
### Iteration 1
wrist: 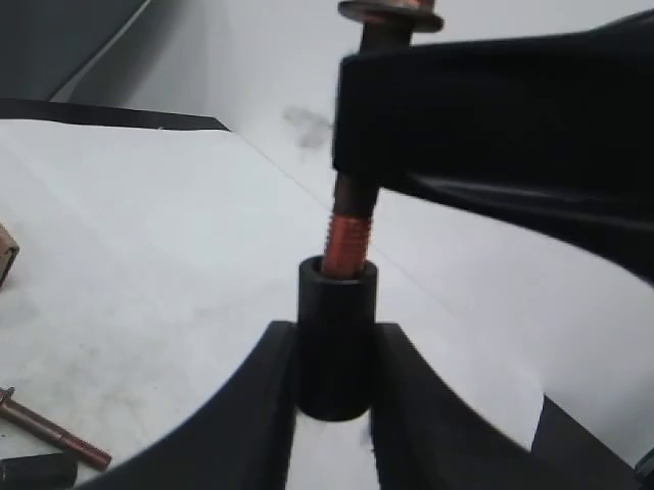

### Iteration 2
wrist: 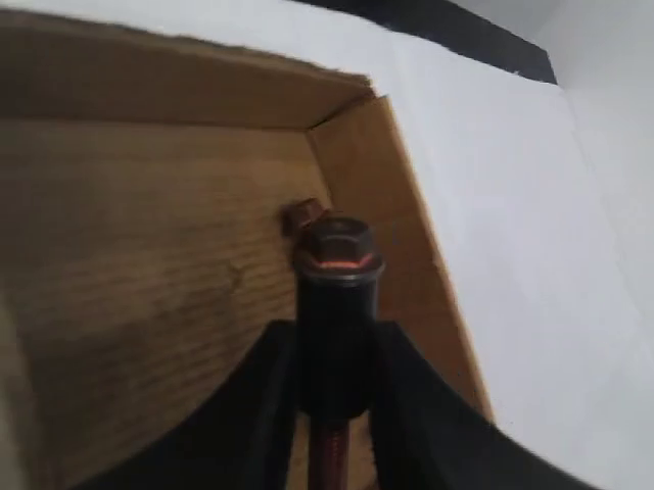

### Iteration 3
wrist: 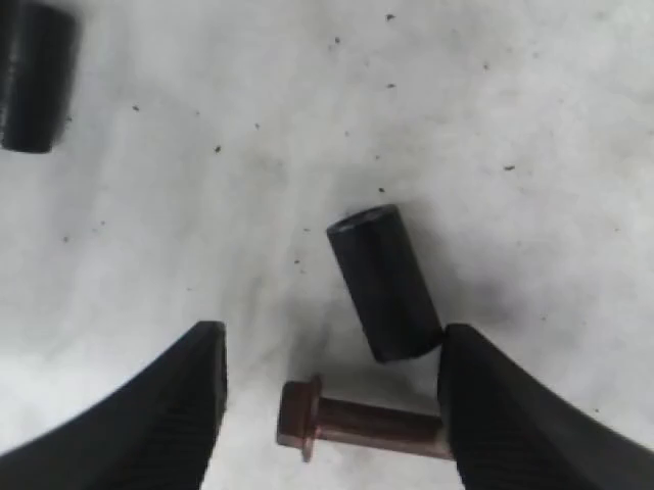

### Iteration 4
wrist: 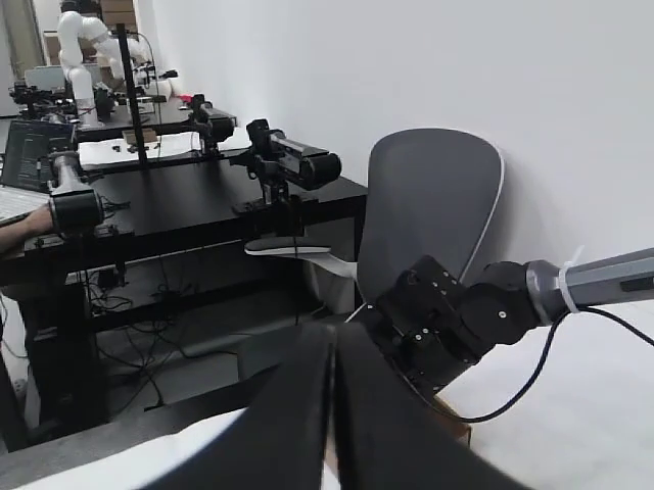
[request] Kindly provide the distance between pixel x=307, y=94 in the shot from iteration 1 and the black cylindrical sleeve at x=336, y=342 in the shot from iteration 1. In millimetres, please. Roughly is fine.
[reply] 691
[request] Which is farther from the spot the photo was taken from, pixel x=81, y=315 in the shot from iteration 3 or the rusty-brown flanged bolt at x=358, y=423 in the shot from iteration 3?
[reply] pixel x=81, y=315 in the shot from iteration 3
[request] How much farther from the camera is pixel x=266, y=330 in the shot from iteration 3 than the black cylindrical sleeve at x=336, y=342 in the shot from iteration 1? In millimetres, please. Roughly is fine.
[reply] 34
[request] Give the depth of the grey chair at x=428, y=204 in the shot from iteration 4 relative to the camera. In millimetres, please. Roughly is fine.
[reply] 1193
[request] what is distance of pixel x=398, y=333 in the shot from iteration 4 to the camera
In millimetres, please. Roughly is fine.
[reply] 523
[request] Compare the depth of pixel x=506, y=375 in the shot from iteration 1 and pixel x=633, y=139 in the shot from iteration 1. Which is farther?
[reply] pixel x=506, y=375 in the shot from iteration 1
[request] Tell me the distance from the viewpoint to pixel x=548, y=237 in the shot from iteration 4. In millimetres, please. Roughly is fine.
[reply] 1037
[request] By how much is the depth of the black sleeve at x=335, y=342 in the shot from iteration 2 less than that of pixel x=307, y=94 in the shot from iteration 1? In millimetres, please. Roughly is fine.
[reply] 653
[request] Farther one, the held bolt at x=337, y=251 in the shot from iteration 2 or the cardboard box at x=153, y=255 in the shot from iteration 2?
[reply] cardboard box
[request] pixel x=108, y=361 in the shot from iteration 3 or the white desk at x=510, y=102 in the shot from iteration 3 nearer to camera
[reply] white desk at x=510, y=102 in the shot from iteration 3
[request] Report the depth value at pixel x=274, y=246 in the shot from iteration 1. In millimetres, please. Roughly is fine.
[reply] 579
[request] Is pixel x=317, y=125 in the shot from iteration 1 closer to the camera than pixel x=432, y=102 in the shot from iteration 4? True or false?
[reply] True
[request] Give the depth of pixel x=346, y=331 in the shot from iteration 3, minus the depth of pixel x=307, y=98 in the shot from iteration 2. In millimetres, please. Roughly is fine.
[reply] -56
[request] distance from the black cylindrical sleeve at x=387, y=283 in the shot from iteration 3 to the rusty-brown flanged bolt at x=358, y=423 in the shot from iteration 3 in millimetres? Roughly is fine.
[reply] 35
